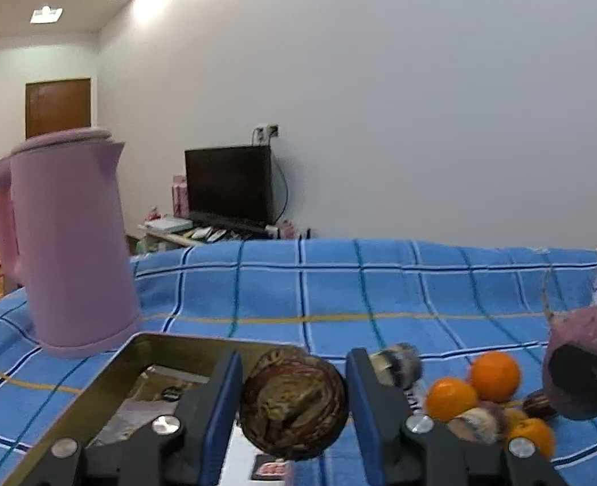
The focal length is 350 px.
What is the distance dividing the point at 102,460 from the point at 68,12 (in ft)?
14.74

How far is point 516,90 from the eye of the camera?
1094 millimetres

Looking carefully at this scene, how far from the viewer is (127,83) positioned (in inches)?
117.54

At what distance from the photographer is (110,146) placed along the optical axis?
304 mm

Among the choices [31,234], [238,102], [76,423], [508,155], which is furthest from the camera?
[238,102]

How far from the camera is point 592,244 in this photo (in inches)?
39.39

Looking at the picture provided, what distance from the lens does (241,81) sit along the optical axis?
2002 millimetres

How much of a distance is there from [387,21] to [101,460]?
1.76 m

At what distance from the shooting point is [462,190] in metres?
1.34

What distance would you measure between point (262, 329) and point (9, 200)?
35.0 centimetres

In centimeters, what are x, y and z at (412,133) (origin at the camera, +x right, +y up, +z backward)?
(49.9, 49.0, -143.0)

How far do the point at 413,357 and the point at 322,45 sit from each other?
5.740 feet

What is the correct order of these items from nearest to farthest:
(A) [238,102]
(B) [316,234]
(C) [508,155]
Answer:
1. (C) [508,155]
2. (B) [316,234]
3. (A) [238,102]

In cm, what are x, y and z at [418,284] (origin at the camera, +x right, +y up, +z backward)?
(15.5, -5.2, -43.0)

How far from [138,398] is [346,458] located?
0.17m

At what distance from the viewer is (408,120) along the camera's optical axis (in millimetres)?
1426

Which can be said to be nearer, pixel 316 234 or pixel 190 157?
pixel 316 234

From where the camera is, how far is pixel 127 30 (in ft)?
9.46

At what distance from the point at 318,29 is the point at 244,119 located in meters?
0.73

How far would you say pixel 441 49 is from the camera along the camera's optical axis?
1.25 m

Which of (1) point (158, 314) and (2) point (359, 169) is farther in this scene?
(2) point (359, 169)

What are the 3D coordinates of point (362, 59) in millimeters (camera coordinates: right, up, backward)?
(307, 888, -1490)

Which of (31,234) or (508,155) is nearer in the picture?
(31,234)
